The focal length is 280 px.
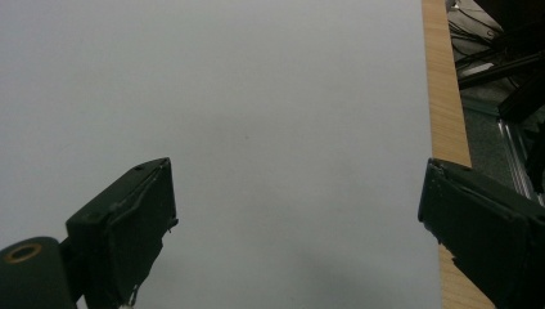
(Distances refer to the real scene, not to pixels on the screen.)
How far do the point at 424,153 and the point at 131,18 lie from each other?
0.824ft

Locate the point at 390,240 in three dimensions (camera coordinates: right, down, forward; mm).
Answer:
(63, 46, 148)

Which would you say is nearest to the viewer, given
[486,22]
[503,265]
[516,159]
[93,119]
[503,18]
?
[503,265]

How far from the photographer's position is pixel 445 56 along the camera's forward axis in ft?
0.93

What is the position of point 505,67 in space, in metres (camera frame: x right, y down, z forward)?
(0.965, -0.357, 1.145)

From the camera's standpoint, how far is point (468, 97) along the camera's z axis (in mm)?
1278

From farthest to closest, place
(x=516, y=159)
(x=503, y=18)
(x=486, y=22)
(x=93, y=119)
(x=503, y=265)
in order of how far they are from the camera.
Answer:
(x=486, y=22) > (x=503, y=18) > (x=516, y=159) > (x=93, y=119) > (x=503, y=265)

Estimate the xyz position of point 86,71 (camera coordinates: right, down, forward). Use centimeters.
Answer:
(-13.0, -5.8, 19.4)

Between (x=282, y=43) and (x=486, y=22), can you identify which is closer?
(x=282, y=43)

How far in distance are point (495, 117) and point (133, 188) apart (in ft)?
5.07

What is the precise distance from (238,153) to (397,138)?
0.11 m

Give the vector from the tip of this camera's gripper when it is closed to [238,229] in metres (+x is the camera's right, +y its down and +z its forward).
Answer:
(-0.026, 0.032, 0.031)

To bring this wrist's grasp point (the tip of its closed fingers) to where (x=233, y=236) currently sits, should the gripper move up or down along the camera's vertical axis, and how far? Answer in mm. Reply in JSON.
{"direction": "down", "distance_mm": 35}

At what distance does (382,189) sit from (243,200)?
0.08 meters

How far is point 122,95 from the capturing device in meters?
0.18

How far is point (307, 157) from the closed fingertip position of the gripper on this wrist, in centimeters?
6.1

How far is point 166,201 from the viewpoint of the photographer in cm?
8.6

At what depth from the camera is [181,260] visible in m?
0.13

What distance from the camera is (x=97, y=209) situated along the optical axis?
2.50 inches

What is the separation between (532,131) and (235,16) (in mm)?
1487

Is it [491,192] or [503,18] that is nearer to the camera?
[491,192]

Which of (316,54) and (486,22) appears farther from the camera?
(486,22)

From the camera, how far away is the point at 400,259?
143 mm

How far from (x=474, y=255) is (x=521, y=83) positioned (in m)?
1.76

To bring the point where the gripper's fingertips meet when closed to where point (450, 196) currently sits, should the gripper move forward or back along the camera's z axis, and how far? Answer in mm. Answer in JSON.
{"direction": "back", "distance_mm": 34}

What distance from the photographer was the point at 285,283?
0.13 metres

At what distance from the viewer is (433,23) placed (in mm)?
318
